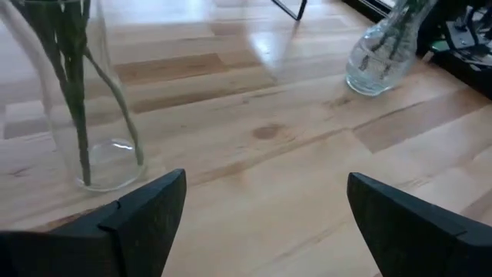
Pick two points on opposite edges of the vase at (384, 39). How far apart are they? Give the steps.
Real size ≈ 6.9 cm
Edges: (367, 30), (414, 55)
Size in the image = √((414 - 367)² + (55 - 30)²) = 53 px
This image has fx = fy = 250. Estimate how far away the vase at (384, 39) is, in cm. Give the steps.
Distance = focal length · real size / size in the image = 250 · 6.9 / 53 = 32.5 cm
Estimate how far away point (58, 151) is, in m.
0.206
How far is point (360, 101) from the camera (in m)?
0.335
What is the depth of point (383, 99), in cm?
34.9
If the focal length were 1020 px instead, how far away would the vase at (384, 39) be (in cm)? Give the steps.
Distance = focal length · real size / size in the image = 1020 · 6.9 / 53 = 132.8 cm
